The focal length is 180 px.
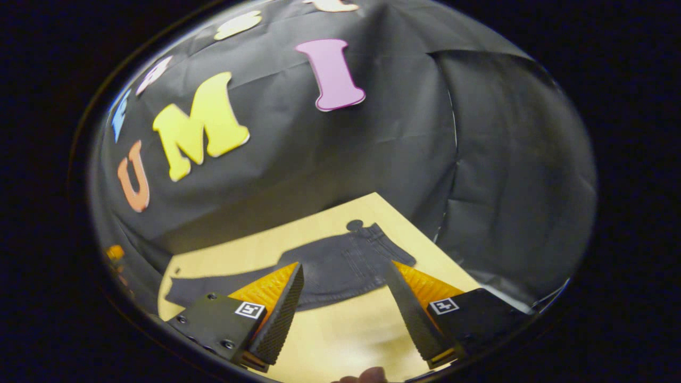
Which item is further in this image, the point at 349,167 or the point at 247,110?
the point at 349,167

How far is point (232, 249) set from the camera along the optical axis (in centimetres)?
51.2

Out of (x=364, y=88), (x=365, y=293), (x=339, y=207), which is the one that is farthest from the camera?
(x=339, y=207)

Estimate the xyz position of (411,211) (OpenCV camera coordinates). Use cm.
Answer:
(31.5, 8.3, 71.9)

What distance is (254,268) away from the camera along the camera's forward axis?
416mm

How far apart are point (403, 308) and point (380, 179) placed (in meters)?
0.558

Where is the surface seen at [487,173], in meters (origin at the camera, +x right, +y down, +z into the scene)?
(0.594, -0.104, 0.501)

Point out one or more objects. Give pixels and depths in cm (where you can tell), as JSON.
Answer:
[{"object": "cuffs", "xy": [176, 292]}, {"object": "dark grey jeans", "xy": [340, 266], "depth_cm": 36.7}, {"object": "wooden table", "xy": [340, 330]}]

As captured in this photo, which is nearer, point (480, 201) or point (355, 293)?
point (355, 293)

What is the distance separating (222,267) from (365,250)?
0.484m

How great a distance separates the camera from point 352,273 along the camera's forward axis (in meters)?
0.340

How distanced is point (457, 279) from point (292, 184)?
1.718ft

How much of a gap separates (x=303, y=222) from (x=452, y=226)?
2.462 feet

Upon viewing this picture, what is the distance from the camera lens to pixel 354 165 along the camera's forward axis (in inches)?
21.82

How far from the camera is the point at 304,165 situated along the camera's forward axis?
49.6cm

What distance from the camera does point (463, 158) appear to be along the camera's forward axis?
58.6 cm

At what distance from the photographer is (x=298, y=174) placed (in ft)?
1.653

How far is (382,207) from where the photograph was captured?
1.774ft
